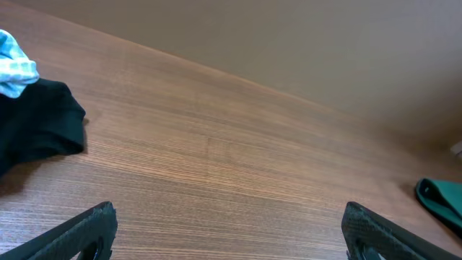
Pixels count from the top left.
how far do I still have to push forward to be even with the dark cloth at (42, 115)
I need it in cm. 15.8 cm
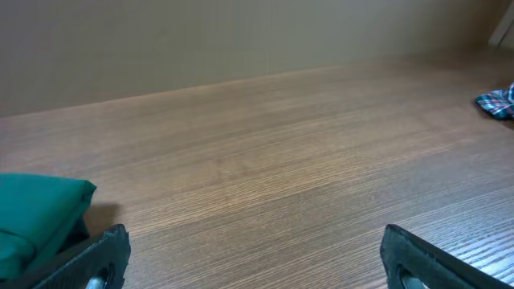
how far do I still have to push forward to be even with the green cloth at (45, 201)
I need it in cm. 11.8 cm
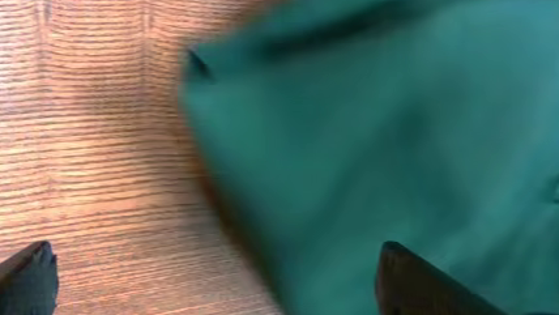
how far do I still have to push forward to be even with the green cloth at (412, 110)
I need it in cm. 11.5 cm
